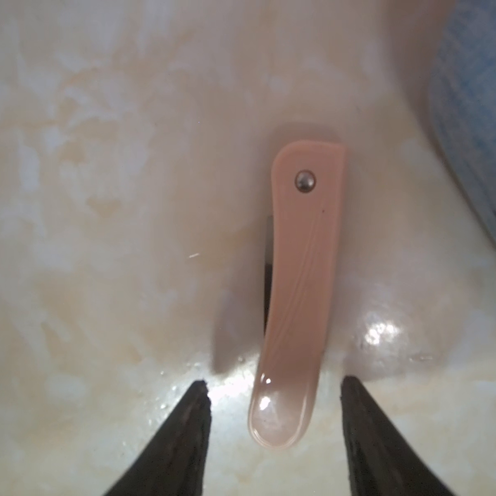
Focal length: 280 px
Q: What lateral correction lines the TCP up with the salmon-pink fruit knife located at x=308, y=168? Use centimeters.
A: 1.1 cm right.
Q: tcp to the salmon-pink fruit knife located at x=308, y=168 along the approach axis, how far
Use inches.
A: Approx. 0.9 in.
